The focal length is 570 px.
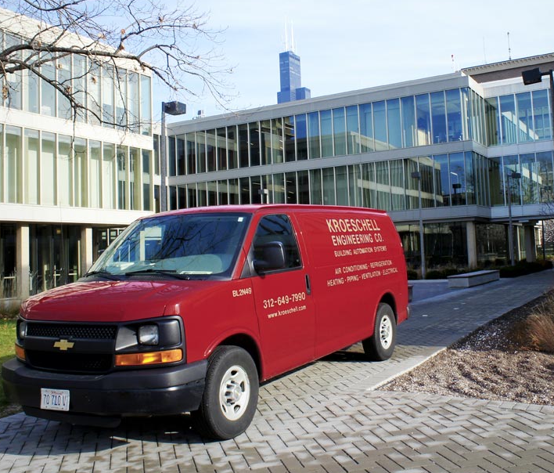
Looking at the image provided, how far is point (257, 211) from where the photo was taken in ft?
20.0

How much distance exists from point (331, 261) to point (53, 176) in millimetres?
23745

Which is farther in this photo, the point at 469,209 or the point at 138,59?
the point at 469,209

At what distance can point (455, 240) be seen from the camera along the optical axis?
129 ft

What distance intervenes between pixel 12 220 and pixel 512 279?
24.2 m

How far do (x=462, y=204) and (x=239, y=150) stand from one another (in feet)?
59.1

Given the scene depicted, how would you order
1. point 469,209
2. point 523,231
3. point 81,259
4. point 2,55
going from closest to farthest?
1. point 2,55
2. point 81,259
3. point 469,209
4. point 523,231

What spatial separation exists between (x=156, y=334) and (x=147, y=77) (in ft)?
98.5

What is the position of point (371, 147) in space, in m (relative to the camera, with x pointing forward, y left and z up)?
(41.31, -6.82, 6.42)

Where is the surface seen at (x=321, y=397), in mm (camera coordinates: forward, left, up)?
(6512, -503, -1831)

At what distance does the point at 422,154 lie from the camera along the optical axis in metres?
39.6

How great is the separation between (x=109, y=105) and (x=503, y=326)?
24860 millimetres

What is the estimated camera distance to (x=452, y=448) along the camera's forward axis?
470 cm

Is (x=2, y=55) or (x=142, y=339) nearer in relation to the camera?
(x=142, y=339)

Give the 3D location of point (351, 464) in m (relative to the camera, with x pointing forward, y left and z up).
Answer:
(4.43, -0.58, -1.77)

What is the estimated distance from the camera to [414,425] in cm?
533

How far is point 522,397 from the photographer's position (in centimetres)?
627

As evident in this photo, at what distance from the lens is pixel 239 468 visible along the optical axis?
4.44 m

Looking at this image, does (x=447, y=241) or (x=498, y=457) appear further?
(x=447, y=241)

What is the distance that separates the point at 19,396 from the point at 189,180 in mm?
44406

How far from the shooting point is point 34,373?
4914 millimetres

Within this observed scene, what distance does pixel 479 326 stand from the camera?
1135cm

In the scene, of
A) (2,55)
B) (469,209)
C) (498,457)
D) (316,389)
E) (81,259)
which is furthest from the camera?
(469,209)
